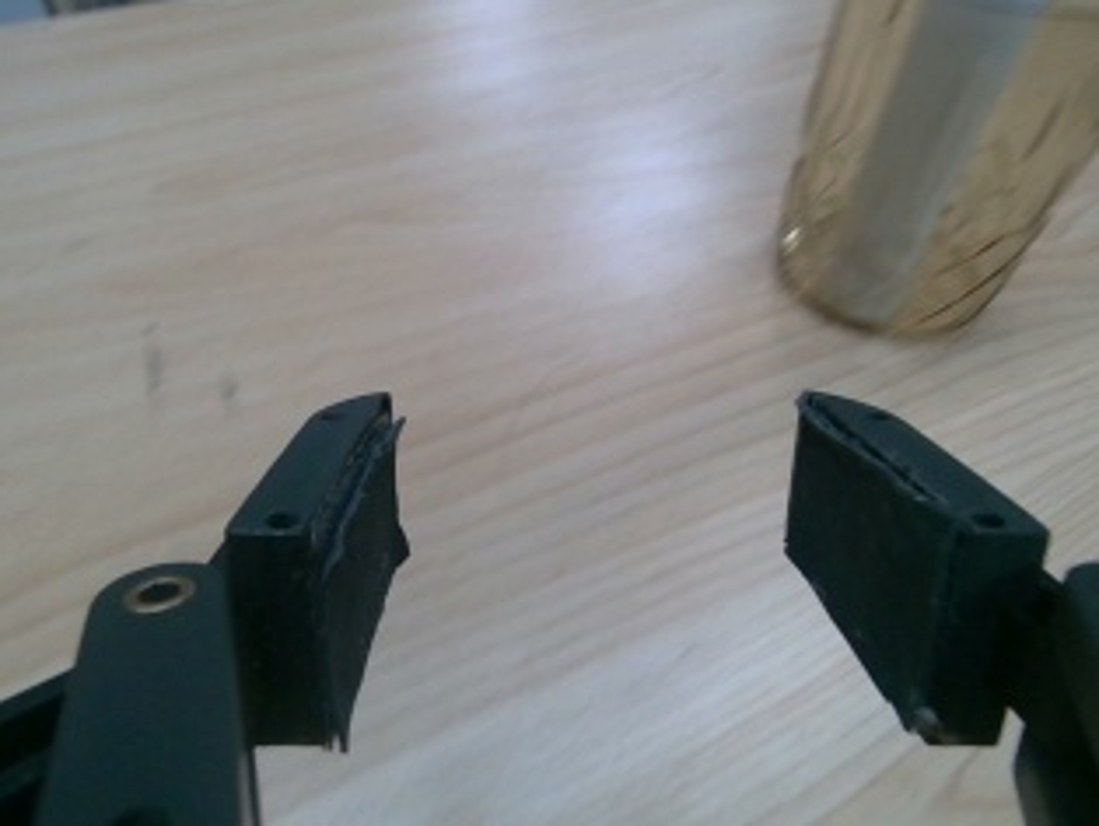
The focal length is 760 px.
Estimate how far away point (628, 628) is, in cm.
17.7
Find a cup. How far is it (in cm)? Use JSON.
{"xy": [981, 78], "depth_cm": 17.1}
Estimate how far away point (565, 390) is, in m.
0.226
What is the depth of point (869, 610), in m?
0.084
